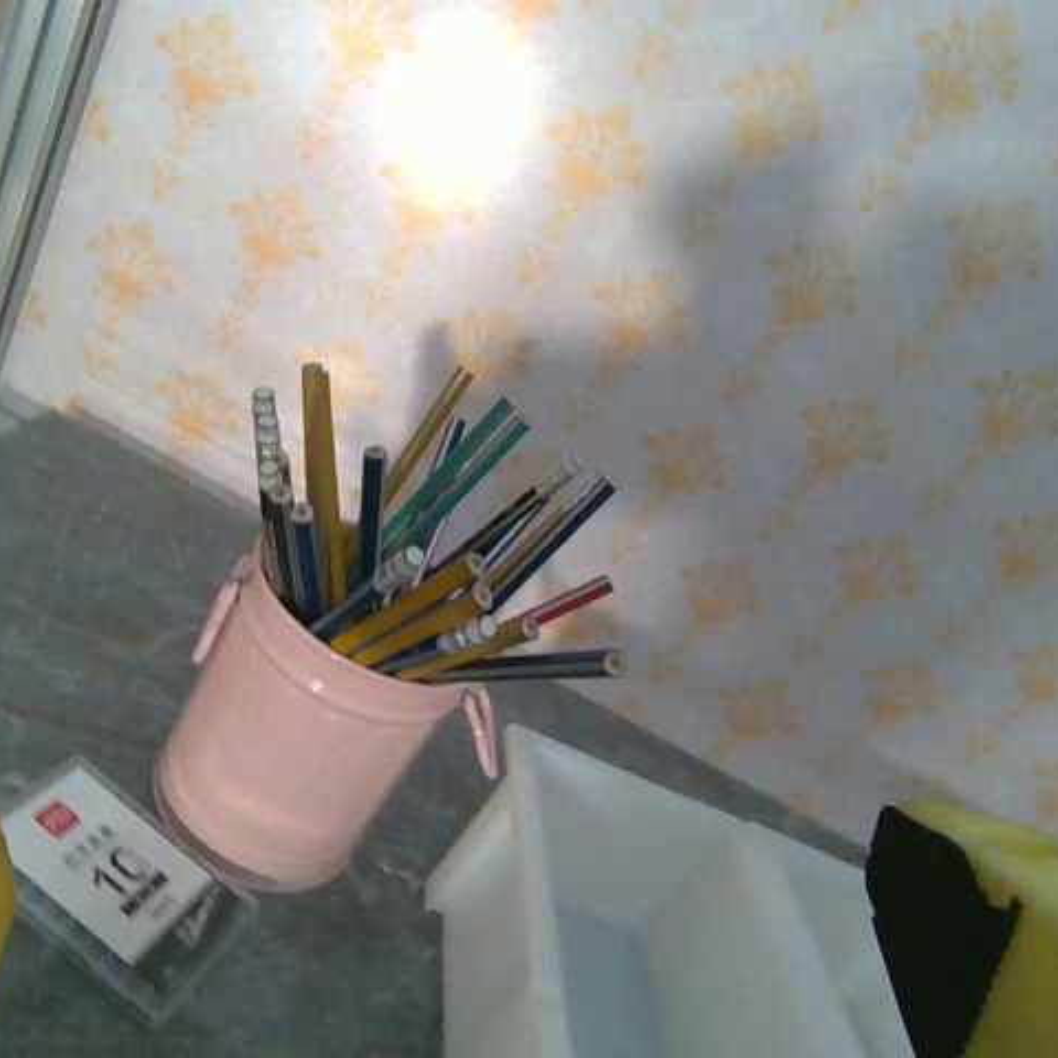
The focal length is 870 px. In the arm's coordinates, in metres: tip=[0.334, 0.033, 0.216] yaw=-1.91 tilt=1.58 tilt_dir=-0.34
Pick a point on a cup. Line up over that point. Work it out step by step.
Cup: at (285, 752)
Where the gripper would land: below the image
Offset right in the image ≈ 0.016 m
Offset up in the image ≈ 0.168 m
Image right, in the arm's axes = (cos(yaw), sin(yaw)) = (cos(-1.91), sin(-1.91)) = (-0.333, -0.943)
Image up, in the arm's axes = (-sin(yaw), cos(yaw)) = (0.943, -0.333)
Move = offset right × image right + offset up × image up = 0.016 × (-0.333, -0.943) + 0.168 × (0.943, -0.333) = (0.153, -0.071) m
Goal = tip + move = (0.334, 0.033) + (0.153, -0.071) = (0.487, -0.038) m
Length of the move = √(0.153² + (-0.071)²) = 0.169 m
Lined up to begin with (within 0.02 m)? 0.169 ≥ 0.02, so no
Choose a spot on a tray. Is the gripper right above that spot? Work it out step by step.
Tray: at (613, 884)
Where the gripper would land: below the image
Offset right in the image ≈ 0.185 m
Offset up in the image ≈ 0.213 m
Image right, in the arm's axes = (cos(yaw), sin(yaw)) = (cos(-1.91), sin(-1.91)) = (-0.333, -0.943)
Image up, in the arm's axes = (-sin(yaw), cos(yaw)) = (0.943, -0.333)
Move = offset right × image right + offset up × image up = 0.185 × (-0.333, -0.943) + 0.213 × (0.943, -0.333) = (0.139, -0.245) m
Goal = tip + move = (0.334, 0.033) + (0.139, -0.245) = (0.473, -0.212) m
Length of the move = √(0.139² + (-0.245)²) = 0.282 m
Lined up (within 0.02 m)? 0.282 ≥ 0.02, so no
